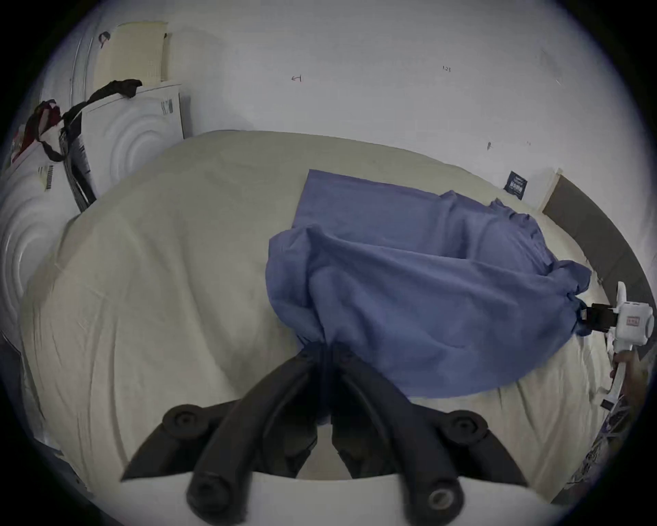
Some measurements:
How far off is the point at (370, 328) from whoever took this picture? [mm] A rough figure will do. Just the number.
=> 139
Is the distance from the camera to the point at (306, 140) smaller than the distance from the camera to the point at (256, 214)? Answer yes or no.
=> No
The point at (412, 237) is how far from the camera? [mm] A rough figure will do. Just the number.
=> 228
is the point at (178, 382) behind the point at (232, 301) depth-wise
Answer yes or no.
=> No
